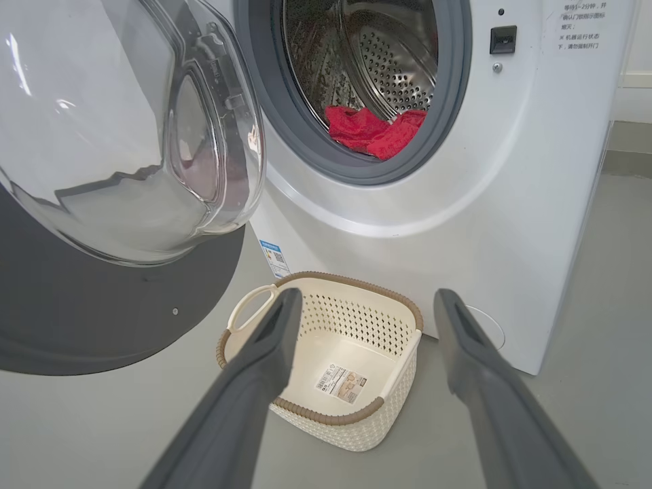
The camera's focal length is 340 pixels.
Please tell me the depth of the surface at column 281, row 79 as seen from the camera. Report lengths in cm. I'd estimate 50.2 cm.
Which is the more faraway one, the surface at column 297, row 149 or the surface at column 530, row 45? The surface at column 297, row 149, I'd say.
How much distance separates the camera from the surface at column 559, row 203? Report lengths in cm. The depth is 29.4 cm.
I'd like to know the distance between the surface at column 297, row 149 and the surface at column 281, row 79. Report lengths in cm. That's roughly 10.6 cm.
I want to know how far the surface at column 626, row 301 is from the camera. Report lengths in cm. The depth is 51.5 cm.
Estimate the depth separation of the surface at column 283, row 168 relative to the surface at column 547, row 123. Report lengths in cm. 28.3 cm.
